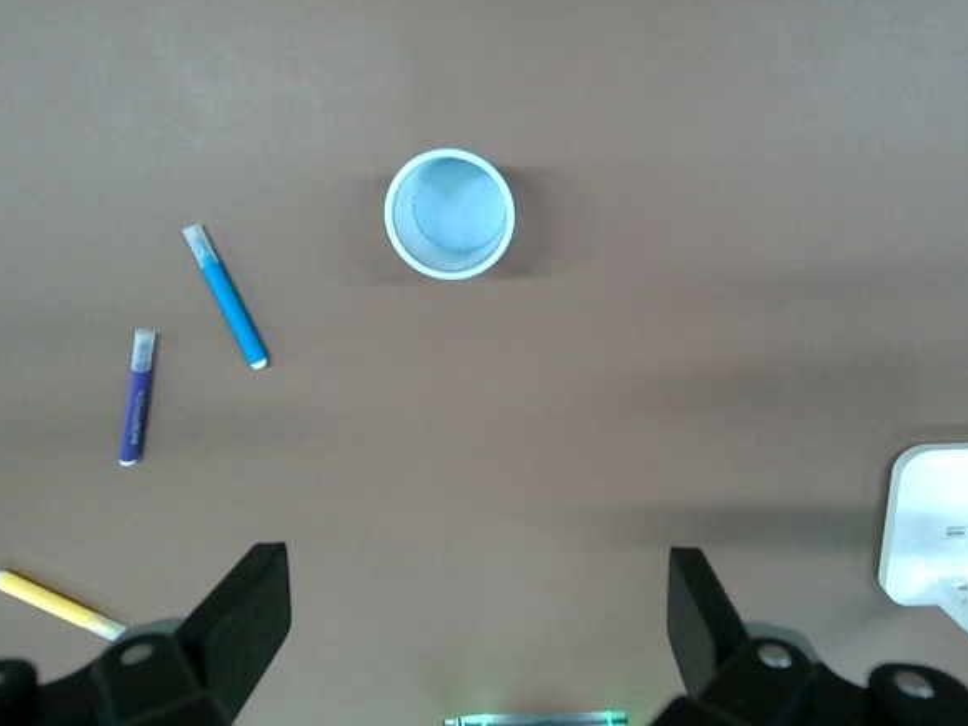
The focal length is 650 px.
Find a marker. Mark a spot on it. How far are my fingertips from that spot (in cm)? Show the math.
Where the fingertips would meet: at (486, 563), depth ≈ 16.4 cm
Marker: at (209, 260), depth ≈ 54.5 cm
Ahead = object depth − fingertip depth = 54.5 − 16.4 = 38.1 cm
Right of the fingertips ≈ -26.1 cm
Down from the fingertips ≈ -11.8 cm
Total distance = √(ahead² + right² + down²) = √(38.1² + (-26.1)² + (-11.8)²) = 47.7 cm
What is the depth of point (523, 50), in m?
0.507
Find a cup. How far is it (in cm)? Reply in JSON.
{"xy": [449, 205], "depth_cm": 53.6}
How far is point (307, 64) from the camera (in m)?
0.510
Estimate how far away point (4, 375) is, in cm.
57.8
